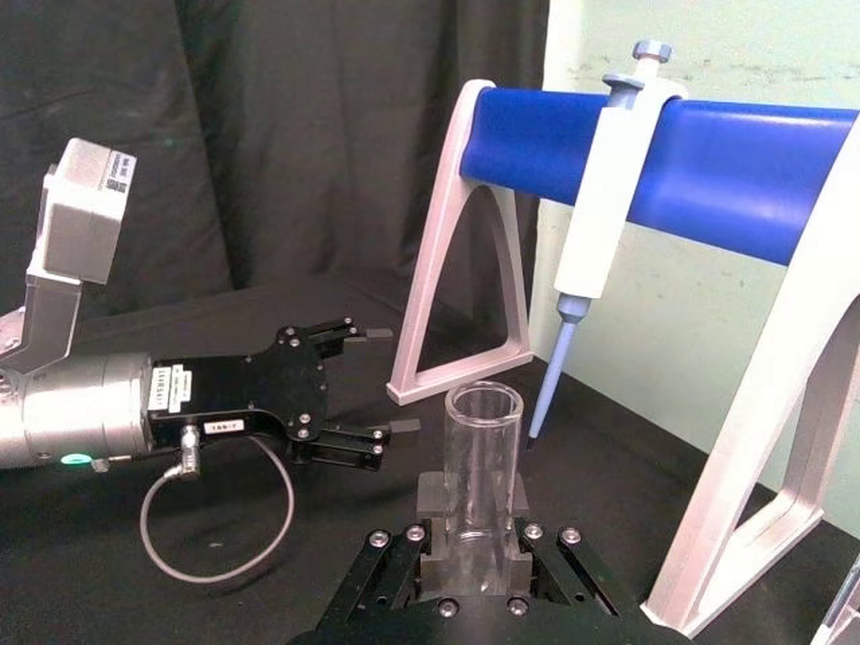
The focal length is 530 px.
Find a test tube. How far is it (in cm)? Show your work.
Position in the image: (481, 409)
Endpoints: (445, 487), (513, 490)
Span in the image = √((513 - 445)² + (490 - 487)²) = 68 px
Actual span ≈ 1.8 cm
Distance from the camera = focal length × actual span / span in the image = 530 × 1.8 / 68 = 14.0 cm
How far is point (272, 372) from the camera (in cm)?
31.6
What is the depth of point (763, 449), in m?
0.25
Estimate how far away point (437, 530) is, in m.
0.14
